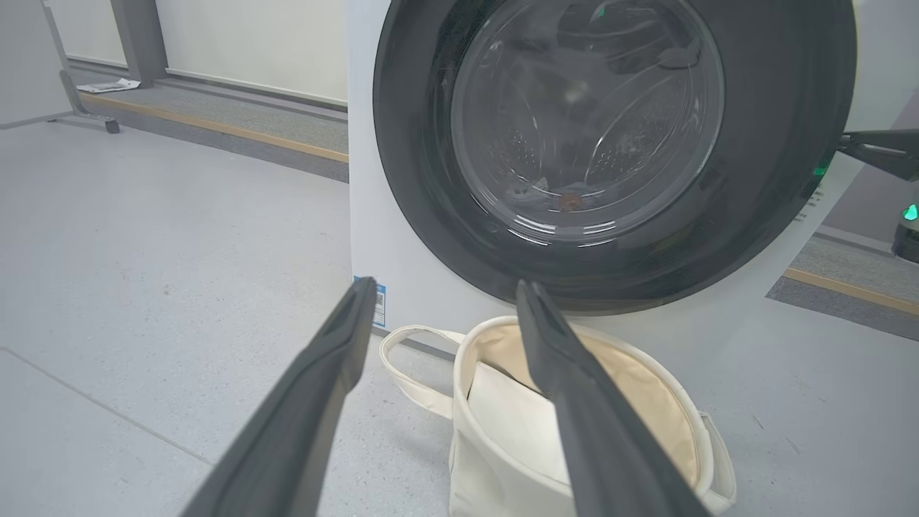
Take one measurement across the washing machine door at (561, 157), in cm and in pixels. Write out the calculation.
Real size ≈ 46.4 cm
Edge pixels: (380, 157), (822, 157)
Size in the image = 822 - 380 = 442 px
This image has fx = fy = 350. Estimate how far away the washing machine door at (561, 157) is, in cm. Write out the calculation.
Depth = focal length · real size / size in the image = 350 · 46.4 / 442 = 36.7 cm
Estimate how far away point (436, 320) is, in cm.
64.3
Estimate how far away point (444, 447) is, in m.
0.556
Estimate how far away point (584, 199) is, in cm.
48.2
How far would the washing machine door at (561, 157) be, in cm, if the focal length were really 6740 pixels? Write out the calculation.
Depth = focal length · real size / size in the image = 6740 · 46.4 / 442 = 707.5 cm
